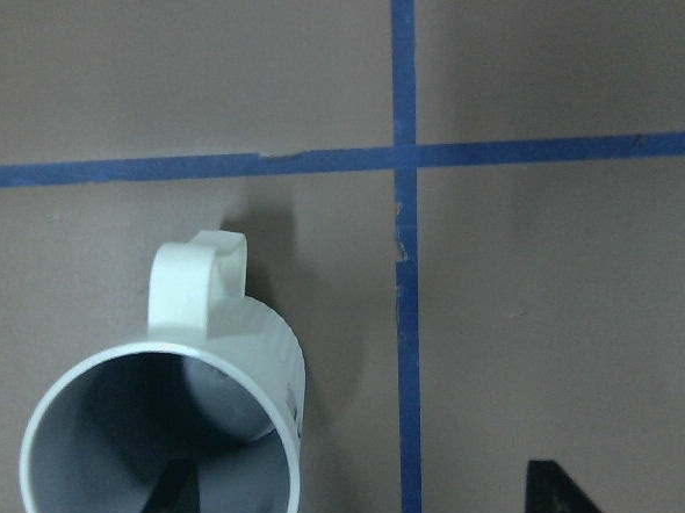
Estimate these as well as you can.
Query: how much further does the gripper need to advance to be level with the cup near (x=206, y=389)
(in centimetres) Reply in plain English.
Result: To be level with the cup near (x=206, y=389), the gripper must still advance 9.2 centimetres.
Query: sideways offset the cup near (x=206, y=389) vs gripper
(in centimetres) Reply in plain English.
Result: Lining my fingers up with the cup near (x=206, y=389) takes a sideways move of 6.5 centimetres left.
